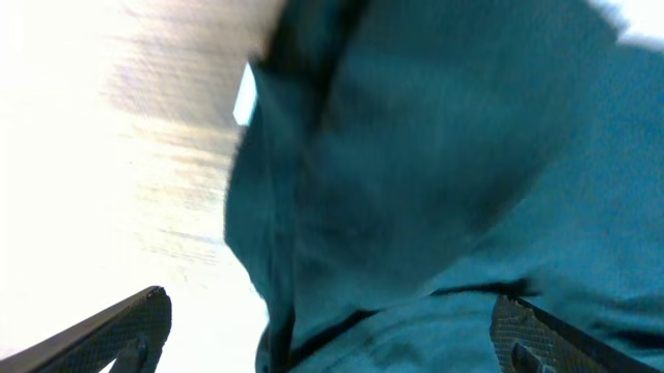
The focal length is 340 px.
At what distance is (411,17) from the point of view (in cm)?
13.2

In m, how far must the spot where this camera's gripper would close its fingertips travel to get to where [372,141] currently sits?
0.088

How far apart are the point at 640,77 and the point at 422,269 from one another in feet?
0.427

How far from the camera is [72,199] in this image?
0.205 meters

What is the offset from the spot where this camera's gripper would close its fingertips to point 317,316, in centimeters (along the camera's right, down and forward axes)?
(-0.9, 5.0, 12.4)

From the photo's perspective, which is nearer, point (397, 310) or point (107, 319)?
point (107, 319)

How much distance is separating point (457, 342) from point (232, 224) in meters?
0.168

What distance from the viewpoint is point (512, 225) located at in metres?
0.175

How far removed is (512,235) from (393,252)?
0.063 meters

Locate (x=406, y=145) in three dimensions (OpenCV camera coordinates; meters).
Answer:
(0.035, -0.020, 0.162)

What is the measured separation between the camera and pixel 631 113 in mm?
140

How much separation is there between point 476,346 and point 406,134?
0.162m

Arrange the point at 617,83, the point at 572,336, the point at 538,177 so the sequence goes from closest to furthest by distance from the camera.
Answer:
1. the point at 572,336
2. the point at 617,83
3. the point at 538,177

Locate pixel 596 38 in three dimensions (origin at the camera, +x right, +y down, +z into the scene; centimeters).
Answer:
(10.1, -5.7, 12.8)

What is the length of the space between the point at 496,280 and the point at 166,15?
21.7cm

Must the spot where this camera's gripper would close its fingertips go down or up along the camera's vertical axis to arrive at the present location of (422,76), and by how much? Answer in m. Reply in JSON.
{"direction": "up", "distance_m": 0.081}

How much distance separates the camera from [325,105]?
0.156 meters

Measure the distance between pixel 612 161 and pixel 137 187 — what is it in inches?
9.62

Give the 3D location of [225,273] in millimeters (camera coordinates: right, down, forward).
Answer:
(-70, 56, 219)

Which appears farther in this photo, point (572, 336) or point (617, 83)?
point (617, 83)

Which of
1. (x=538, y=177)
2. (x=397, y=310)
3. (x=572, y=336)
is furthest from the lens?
(x=397, y=310)

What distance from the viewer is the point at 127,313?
0.076 meters

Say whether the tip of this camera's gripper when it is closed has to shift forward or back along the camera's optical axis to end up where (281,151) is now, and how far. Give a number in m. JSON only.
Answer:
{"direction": "forward", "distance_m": 0.075}

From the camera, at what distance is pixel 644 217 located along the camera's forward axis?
0.162 m

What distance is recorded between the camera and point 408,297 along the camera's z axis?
0.208 meters

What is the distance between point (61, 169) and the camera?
0.194 m

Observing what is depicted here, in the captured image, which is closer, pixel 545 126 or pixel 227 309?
pixel 545 126
